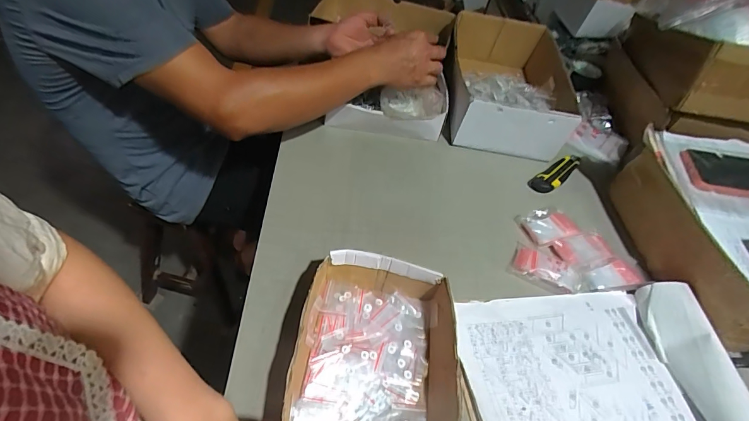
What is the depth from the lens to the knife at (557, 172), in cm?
74.0
